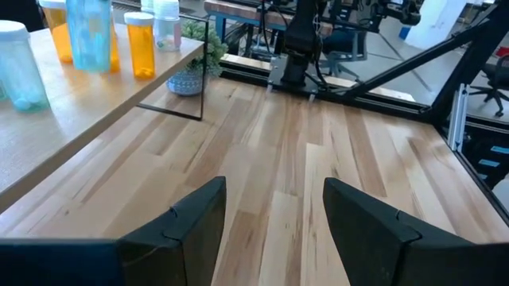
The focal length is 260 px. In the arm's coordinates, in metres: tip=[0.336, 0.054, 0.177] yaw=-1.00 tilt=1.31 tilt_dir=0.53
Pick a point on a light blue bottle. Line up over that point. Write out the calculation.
Light blue bottle: pixel (20, 75)
Spot straight below the gripper: below the image
Offset right in the image ≈ -0.187 m
Offset up in the image ≈ 0.107 m
Image right, in the arm's axes = (cos(yaw), sin(yaw)) = (cos(-1.00), sin(-1.00)) = (0.540, -0.841)
Image up, in the arm's axes = (-sin(yaw), cos(yaw)) = (0.841, 0.540)
Move = offset right × image right + offset up × image up = -0.187 × (0.540, -0.841) + 0.107 × (0.841, 0.540) = (-0.011, 0.215) m
New position = tip + move = (0.336, 0.054) + (-0.011, 0.215) = (0.325, 0.269) m
Distance to move = √((-0.011)² + 0.215²) = 0.215 m
Already lined up (within 0.02 m)? 0.215 ≥ 0.02, so no
